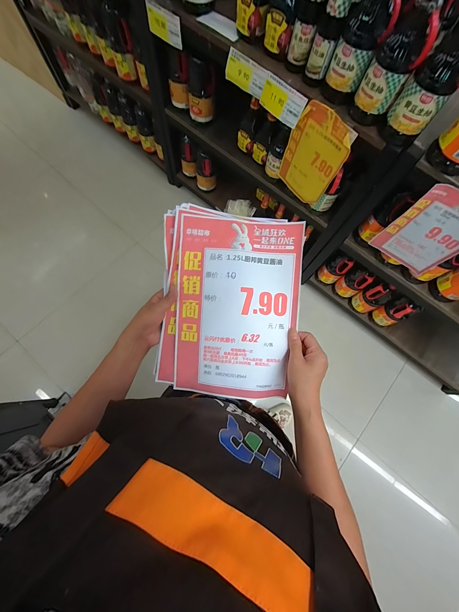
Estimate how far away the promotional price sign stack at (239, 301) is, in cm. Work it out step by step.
Endpoints: (227, 213), (227, 398)
True size ~ 30.4 cm
Apparent size = 398 - 213 = 185 px
Focal length ~ 250 px
Distance from the camera = focal length * true size / apparent size = 250 * 30.4 / 185 = 41.1 cm
